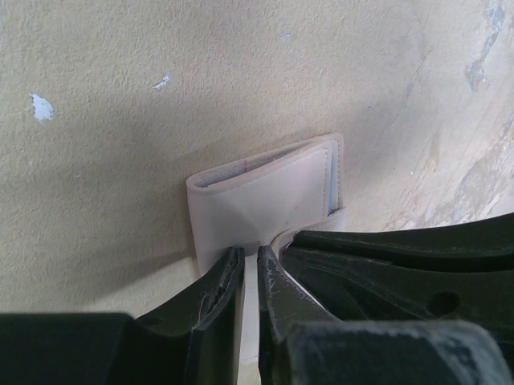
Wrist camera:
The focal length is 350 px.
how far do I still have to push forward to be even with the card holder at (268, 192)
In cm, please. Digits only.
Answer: 2.2
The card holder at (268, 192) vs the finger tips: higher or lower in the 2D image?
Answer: Higher
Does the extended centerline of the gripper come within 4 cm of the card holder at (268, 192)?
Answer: Yes
